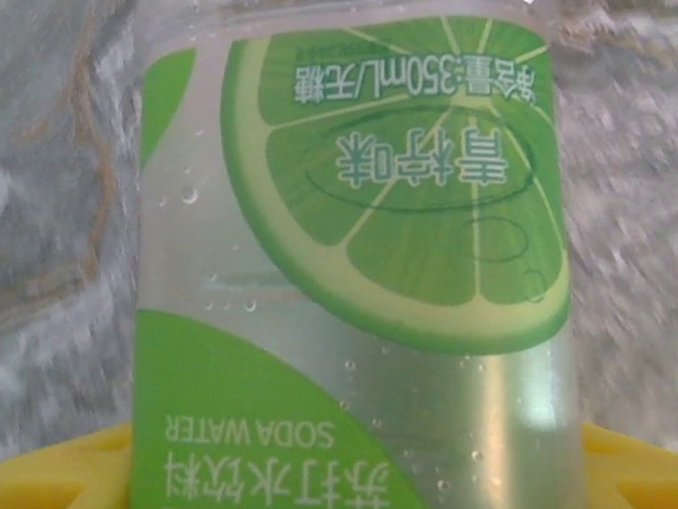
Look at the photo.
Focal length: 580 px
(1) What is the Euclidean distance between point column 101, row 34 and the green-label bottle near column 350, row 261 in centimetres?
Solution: 11.6
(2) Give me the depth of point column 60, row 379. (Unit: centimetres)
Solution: 13.1
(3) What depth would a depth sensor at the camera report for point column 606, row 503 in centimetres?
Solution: 6.4
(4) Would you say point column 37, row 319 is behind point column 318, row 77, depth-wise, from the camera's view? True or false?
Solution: True.
